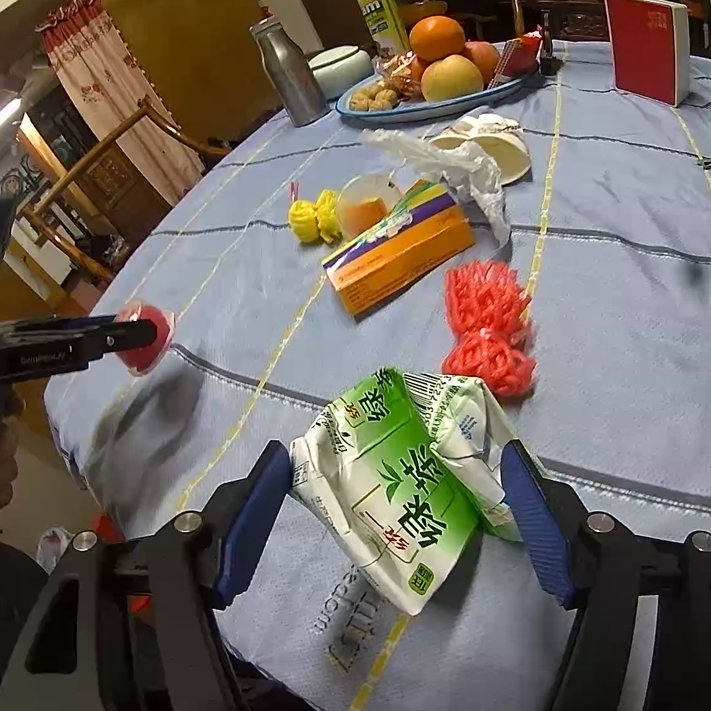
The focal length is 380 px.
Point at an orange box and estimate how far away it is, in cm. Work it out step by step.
Location: (402, 256)
Edge pixels: (380, 224), (417, 279)
Apparent size = sqrt((417 - 380)**2 + (279 - 224)**2) = 66 px
Physical size ~ 4.5 cm
Depth = focal length * physical size / apparent size = 380 * 4.5 / 66 = 25.9 cm
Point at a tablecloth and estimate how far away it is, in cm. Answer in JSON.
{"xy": [644, 312], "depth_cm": 19.1}
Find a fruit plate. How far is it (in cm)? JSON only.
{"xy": [434, 108], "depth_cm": 40.1}
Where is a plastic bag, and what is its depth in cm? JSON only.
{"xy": [445, 166], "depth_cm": 23.6}
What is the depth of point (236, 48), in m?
1.68
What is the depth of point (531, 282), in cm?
22.8
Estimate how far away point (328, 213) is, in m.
0.30
